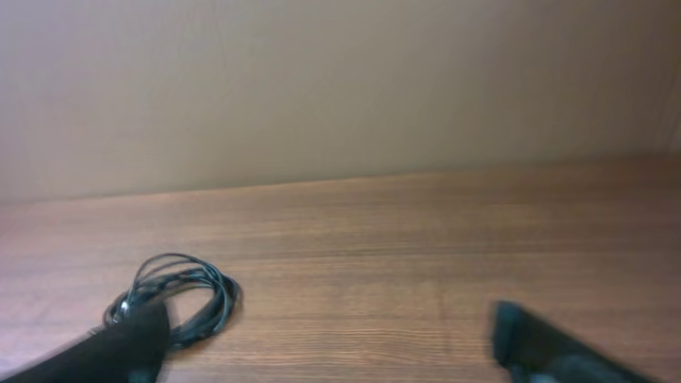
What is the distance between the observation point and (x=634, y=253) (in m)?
0.371

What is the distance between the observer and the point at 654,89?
55.1 cm

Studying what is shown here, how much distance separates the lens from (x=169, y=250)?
0.485 metres

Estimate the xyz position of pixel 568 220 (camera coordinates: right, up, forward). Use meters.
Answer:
(0.298, -0.039, 0.440)

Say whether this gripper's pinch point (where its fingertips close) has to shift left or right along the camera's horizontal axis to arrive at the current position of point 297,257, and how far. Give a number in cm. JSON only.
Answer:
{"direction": "left", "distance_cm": 5.0}

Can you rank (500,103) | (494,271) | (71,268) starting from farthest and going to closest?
(500,103) → (71,268) → (494,271)

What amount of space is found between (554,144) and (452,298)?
415 millimetres

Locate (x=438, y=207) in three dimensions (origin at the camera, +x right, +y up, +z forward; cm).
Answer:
(15.0, -2.5, 50.7)

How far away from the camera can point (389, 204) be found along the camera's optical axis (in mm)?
530

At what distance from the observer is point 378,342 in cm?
30.8

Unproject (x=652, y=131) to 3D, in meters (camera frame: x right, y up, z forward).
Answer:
(0.536, 0.101, 0.580)

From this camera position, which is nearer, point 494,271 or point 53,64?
point 494,271

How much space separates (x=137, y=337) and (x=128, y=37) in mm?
642

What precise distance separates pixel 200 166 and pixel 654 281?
2.207 ft

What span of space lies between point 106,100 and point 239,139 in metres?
0.246

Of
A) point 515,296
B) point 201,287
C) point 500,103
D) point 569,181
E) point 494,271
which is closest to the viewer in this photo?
point 515,296

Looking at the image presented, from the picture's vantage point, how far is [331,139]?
0.622 m

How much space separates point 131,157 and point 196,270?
14.59 inches

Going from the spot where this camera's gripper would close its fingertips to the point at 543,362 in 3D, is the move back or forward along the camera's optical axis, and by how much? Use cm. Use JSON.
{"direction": "back", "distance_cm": 2.1}

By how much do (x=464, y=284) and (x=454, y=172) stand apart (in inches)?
11.38

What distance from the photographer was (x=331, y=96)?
589 millimetres

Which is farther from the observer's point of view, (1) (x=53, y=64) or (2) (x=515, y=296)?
(1) (x=53, y=64)

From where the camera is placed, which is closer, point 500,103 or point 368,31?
point 368,31

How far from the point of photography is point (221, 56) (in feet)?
1.874

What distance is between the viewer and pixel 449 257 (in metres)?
0.401

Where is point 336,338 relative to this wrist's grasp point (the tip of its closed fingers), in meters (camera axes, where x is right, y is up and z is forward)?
(0.000, -0.101, 0.221)

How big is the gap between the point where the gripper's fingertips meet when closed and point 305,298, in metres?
0.286
